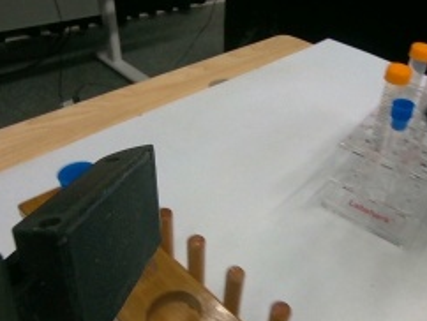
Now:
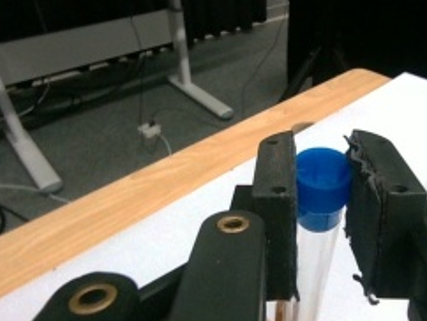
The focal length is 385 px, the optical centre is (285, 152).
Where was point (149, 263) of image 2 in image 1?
hidden
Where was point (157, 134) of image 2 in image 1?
hidden
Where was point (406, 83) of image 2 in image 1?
[327, 47]
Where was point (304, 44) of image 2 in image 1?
[240, 23]
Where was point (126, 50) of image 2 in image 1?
[45, 20]
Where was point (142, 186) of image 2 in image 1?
[39, 131]
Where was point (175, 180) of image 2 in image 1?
[78, 127]
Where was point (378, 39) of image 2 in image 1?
[312, 19]
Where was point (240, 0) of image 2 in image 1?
out of view
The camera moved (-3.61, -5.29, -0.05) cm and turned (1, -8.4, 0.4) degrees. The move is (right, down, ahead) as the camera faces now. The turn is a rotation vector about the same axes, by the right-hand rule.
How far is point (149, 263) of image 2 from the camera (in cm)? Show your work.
In image 1: hidden, so can't triangulate
Estimated depth ≈ 33.9 cm
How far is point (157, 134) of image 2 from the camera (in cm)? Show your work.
In image 1: hidden, so can't triangulate
Estimated depth ≈ 157.3 cm
